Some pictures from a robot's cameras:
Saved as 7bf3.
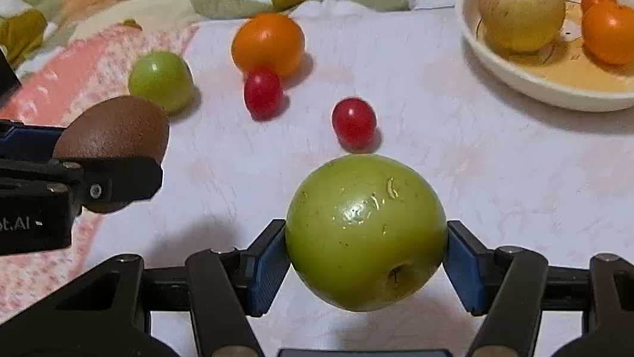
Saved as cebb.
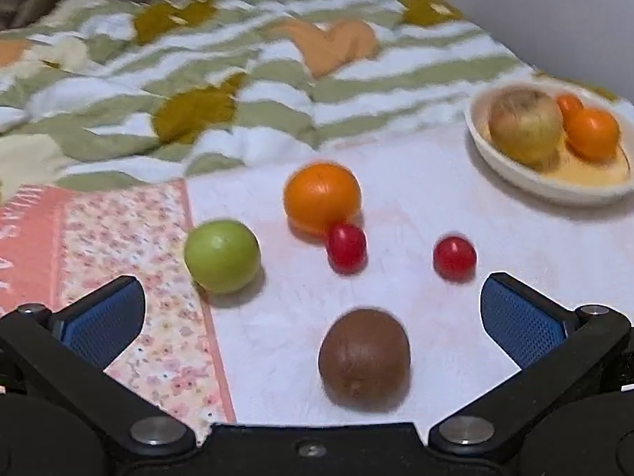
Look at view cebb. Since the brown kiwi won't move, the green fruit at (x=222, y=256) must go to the right in the image to meet it.
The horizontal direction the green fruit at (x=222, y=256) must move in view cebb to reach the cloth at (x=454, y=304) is right.
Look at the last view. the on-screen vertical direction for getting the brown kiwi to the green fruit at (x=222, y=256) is up
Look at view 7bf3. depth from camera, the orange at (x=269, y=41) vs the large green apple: farther
